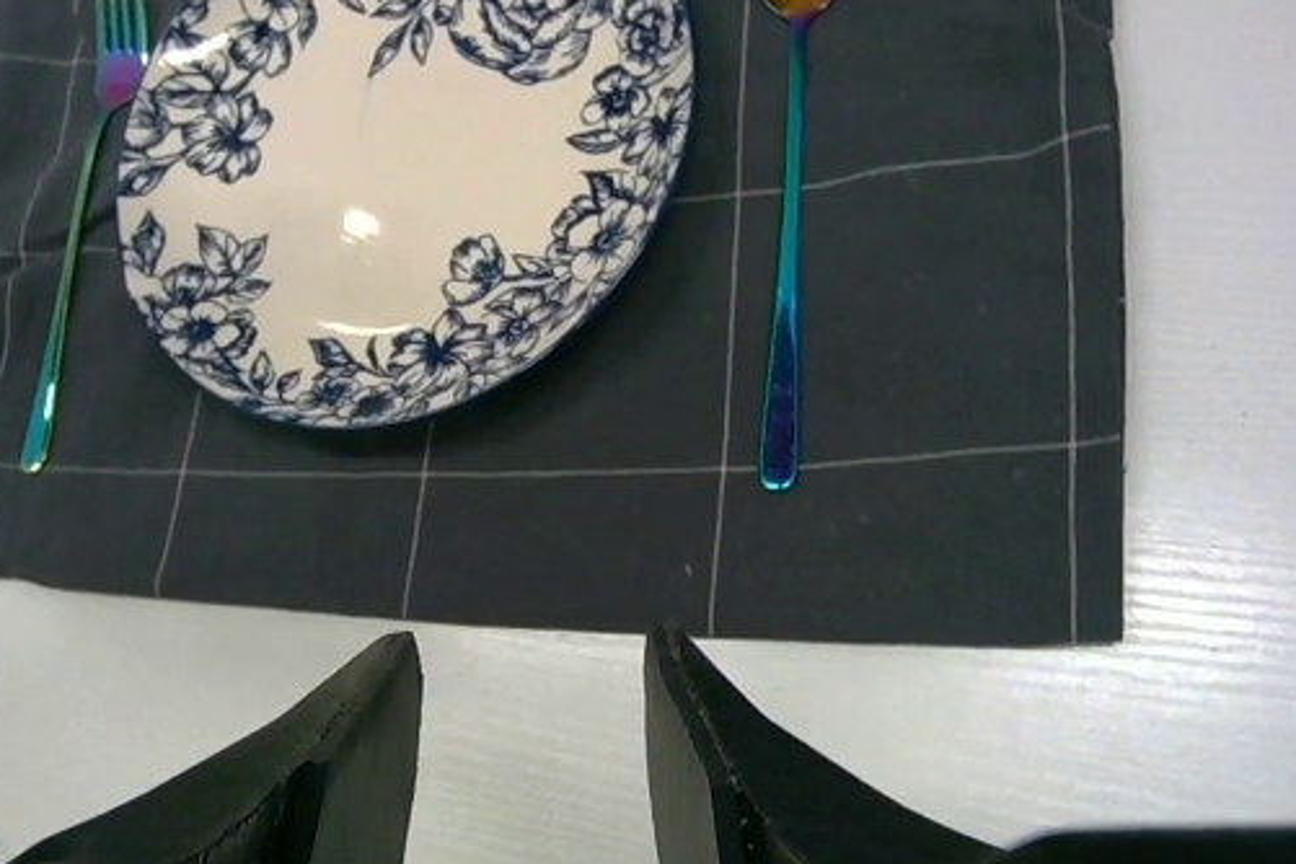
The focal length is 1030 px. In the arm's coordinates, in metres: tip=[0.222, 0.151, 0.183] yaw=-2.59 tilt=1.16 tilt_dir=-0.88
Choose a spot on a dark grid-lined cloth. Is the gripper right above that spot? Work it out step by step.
Dark grid-lined cloth: pixel (593, 500)
Where the gripper would land: (725, 725)
Gap right in the image ~ -0.036 m
Gap up in the image ~ 0.069 m
Image right, in the arm's axes = (cos(yaw), sin(yaw)) = (cos(-2.59), sin(-2.59)) = (-0.852, -0.524)
Image up, in the arm's axes = (-sin(yaw), cos(yaw)) = (0.524, -0.852)
Move = gap right * image right + gap up * image up = -0.036 * (-0.852, -0.524) + 0.069 * (0.524, -0.852) = (0.067, -0.040) m
New position = tip + move = (0.222, 0.151) + (0.067, -0.040) = (0.289, 0.111) m
Distance to move = sqrt(0.067**2 + (-0.040)**2) = 0.078 m
Lined up (within 0.02 m)? 0.078 >= 0.02, so no
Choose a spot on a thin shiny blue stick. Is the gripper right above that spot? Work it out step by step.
Thin shiny blue stick: pixel (782, 404)
Where the gripper would land: (725, 725)
Gap right in the image ~ 0.024 m
Gap up in the image ~ 0.092 m
Image right, in the arm's axes = (cos(yaw), sin(yaw)) = (cos(-2.59), sin(-2.59)) = (-0.852, -0.524)
Image up, in the arm's axes = (-sin(yaw), cos(yaw)) = (0.524, -0.852)
Move = gap right * image right + gap up * image up = 0.024 * (-0.852, -0.524) + 0.092 * (0.524, -0.852) = (0.028, -0.091) m
New position = tip + move = (0.222, 0.151) + (0.028, -0.091) = (0.250, 0.060) m
Distance to move = sqrt(0.028**2 + (-0.091)**2) = 0.095 m
Lined up (within 0.02 m)? 0.095 >= 0.02, so no
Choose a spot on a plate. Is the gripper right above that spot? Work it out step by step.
Plate: pixel (415, 107)
Where the gripper would land: (725, 725)
Gap right in the image ~ -0.093 m
Gap up in the image ~ 0.216 m
Image right, in the arm's axes = (cos(yaw), sin(yaw)) = (cos(-2.59), sin(-2.59)) = (-0.852, -0.524)
Image up, in the arm's axes = (-sin(yaw), cos(yaw)) = (0.524, -0.852)
Move = gap right * image right + gap up * image up = -0.093 * (-0.852, -0.524) + 0.216 * (0.524, -0.852) = (0.192, -0.135) m
New position = tip + move = (0.222, 0.151) + (0.192, -0.135) = (0.414, 0.016) m
Distance to move = sqrt(0.192**2 + (-0.135)**2) = 0.235 m
Lined up (within 0.02 m)? 0.235 >= 0.02, so no
